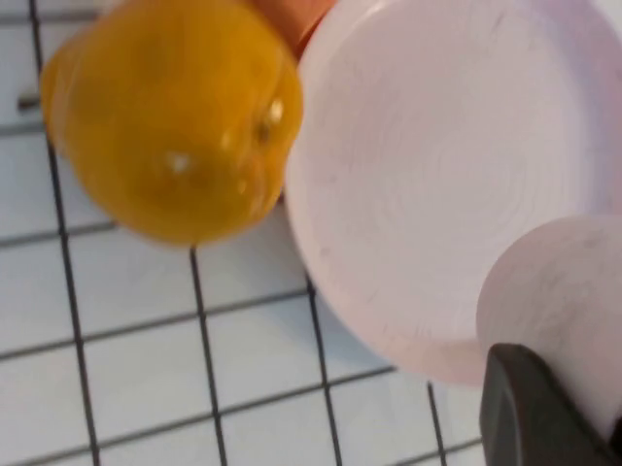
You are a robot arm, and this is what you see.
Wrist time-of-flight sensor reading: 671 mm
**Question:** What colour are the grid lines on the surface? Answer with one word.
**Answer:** Black

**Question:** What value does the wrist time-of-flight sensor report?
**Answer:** The wrist time-of-flight sensor reports 671 mm.

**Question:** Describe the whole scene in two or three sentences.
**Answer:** A pale, round plate sits on a white surface marked with a grid of dark lines, next to a shiny yellow-orange object. Part of an orange-red object shows at the top edge. At the lower right, a blurry, pale rounded object and a dark gripper part are close to the camera.

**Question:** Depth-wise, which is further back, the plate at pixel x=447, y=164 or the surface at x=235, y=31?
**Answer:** plate at pixel x=447, y=164

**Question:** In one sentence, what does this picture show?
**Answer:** It shows a close-up, slightly blurry view of a tabletop with a grid pattern, holding a pale round dish and a glossy rounded object, with part of a gripper in view.

